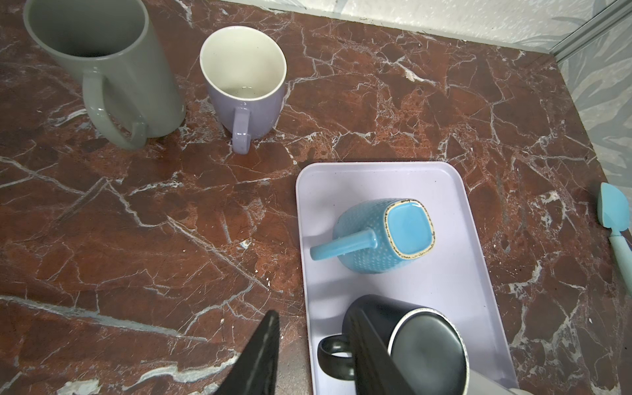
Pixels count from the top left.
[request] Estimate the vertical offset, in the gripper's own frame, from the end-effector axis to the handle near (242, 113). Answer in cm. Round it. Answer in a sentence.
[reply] The up/down offset of the handle near (242, 113) from the tool axis, in gripper coordinates, is 6 cm up.
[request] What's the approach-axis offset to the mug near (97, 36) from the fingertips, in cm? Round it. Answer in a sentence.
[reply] Looking down the gripper's axis, the fingertips are behind the mug near (97, 36) by 20 cm.
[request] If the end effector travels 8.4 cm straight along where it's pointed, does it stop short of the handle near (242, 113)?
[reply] yes
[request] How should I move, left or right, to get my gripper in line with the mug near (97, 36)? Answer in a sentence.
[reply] The mug near (97, 36) lies to the gripper's left.
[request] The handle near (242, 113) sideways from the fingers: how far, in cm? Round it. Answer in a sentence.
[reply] Centering the tool tip on the handle near (242, 113) calls for a sideways translation of 7 cm left.
